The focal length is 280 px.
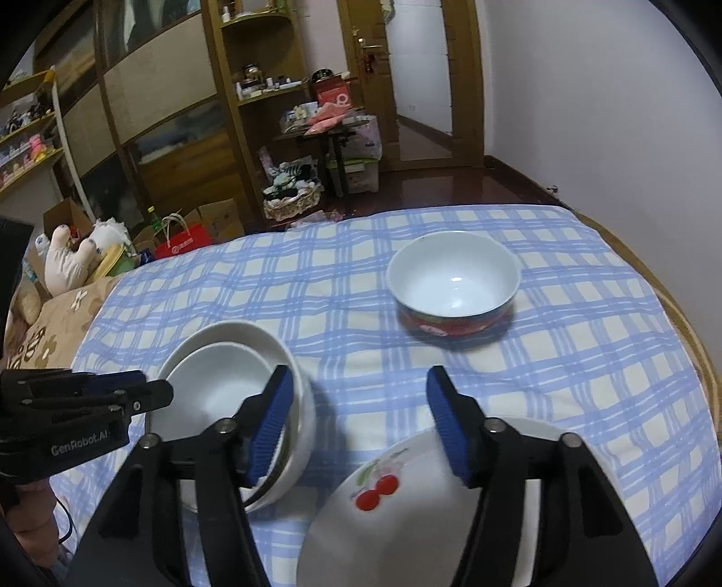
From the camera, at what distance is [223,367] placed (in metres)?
0.185

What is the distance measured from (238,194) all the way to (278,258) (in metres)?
1.123

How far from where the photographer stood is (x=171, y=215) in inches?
32.14

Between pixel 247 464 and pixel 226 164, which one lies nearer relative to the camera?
pixel 247 464

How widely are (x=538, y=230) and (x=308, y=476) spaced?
390 millimetres

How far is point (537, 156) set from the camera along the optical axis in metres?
1.218

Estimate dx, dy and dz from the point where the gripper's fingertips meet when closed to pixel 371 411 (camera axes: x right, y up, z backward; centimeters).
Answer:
(0.7, -4.2, -5.6)

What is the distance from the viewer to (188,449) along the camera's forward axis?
2.62 inches

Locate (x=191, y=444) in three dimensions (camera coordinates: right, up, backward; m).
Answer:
(-0.055, -0.047, -0.069)

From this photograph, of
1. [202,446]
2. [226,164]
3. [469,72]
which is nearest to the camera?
[202,446]

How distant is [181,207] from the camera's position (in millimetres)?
1248

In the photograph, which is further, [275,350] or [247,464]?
[275,350]

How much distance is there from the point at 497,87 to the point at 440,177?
2.701 ft

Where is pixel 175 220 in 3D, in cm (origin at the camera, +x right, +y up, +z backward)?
(-69.1, 29.7, -84.7)

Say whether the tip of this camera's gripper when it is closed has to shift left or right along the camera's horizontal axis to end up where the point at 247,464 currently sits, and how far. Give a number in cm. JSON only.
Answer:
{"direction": "left", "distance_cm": 3.3}

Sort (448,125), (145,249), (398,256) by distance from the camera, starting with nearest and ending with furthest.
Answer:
(398,256) < (145,249) < (448,125)

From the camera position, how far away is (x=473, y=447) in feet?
0.223

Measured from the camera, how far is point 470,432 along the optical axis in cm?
7.3

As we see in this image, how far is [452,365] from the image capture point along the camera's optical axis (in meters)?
0.200

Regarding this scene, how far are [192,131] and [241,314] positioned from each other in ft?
4.431

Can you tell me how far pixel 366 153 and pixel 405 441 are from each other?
4.839ft

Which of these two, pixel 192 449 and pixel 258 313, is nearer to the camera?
pixel 192 449

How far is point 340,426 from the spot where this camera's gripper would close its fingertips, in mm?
76

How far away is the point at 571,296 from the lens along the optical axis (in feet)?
0.747

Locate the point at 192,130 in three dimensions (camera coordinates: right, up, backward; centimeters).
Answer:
(-85.5, 86.0, -103.0)

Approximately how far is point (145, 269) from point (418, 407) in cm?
53.5

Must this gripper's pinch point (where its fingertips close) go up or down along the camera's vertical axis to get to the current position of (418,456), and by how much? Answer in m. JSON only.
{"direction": "down", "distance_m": 0.052}
